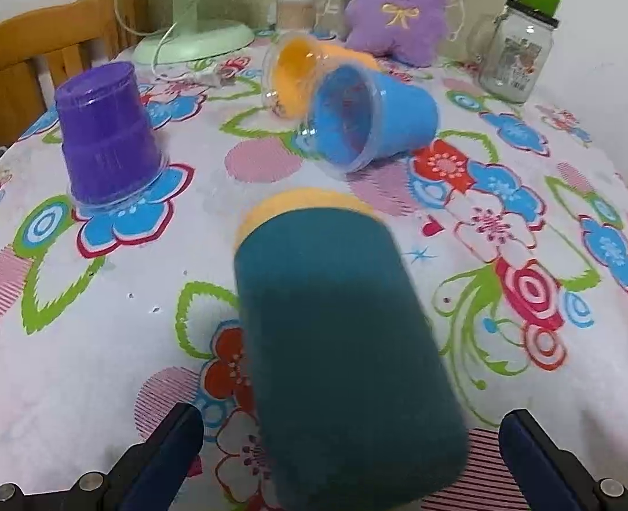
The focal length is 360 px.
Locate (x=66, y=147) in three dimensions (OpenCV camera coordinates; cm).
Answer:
(-15.4, -7.2, 17.5)

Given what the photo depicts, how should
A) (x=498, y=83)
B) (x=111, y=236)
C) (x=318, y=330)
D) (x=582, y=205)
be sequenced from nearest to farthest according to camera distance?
(x=318, y=330) → (x=111, y=236) → (x=582, y=205) → (x=498, y=83)

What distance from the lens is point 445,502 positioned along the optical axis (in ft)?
0.365

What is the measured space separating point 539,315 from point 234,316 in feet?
0.552

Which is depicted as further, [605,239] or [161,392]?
[605,239]

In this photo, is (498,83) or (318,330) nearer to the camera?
(318,330)

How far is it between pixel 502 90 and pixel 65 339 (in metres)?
0.513

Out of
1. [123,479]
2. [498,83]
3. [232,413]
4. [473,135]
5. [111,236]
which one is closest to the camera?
[123,479]

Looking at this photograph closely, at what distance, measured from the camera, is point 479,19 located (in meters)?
0.433

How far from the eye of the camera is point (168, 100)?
308mm

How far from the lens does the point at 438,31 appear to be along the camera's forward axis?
39.0 cm

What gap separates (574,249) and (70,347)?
0.332 m

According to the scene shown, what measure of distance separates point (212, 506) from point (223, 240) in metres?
0.133

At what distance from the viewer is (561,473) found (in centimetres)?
6.0

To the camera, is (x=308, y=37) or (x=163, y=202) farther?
(x=308, y=37)

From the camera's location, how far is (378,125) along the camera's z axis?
0.637ft

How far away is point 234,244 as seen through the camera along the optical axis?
0.192m

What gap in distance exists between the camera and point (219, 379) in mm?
142

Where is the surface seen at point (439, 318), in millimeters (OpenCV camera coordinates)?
(63, 31, 169)

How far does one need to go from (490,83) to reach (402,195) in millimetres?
305

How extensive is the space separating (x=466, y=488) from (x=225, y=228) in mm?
180

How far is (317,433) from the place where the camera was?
3.20 inches

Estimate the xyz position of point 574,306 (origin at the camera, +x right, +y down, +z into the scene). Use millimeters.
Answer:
(165, 27, 181)
